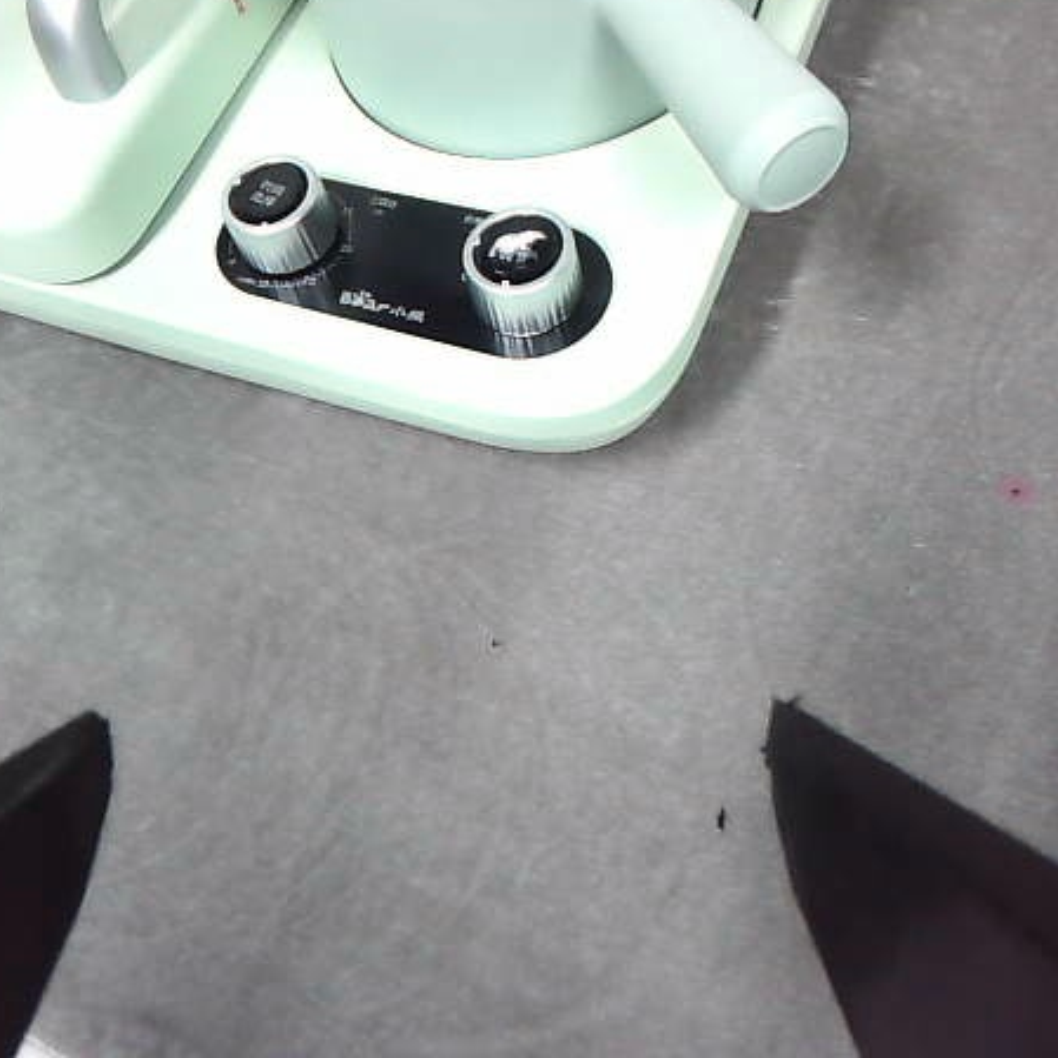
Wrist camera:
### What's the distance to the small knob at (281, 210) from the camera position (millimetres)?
332 millimetres

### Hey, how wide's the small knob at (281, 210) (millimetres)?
33 millimetres

